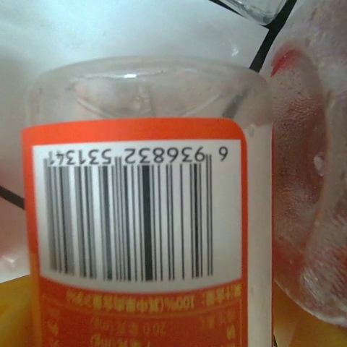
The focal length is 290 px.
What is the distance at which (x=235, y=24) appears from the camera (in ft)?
0.34

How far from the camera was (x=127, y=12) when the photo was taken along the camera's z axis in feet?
0.34

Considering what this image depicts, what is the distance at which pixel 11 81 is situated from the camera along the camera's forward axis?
106mm

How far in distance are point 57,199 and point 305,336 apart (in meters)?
0.07

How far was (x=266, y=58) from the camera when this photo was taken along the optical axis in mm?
103

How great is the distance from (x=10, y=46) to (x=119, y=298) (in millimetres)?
106

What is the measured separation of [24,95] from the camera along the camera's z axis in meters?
0.11

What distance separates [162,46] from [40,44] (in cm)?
4.6

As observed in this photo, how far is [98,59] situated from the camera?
0.345 ft

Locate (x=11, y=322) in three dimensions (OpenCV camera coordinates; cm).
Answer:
(-3.5, 3.2, 5.9)

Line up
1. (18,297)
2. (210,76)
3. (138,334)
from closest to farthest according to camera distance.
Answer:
(138,334), (18,297), (210,76)

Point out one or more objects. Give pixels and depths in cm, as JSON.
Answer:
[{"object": "orange-labelled bottle", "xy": [136, 217], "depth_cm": 4.6}]

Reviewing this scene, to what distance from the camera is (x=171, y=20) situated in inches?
4.10

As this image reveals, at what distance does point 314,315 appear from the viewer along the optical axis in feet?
0.22

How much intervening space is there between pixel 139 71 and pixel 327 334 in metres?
0.10

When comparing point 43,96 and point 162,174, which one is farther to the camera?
point 43,96

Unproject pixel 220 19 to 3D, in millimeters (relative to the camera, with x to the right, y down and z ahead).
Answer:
(17, -56, 104)

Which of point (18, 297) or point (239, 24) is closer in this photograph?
point (18, 297)
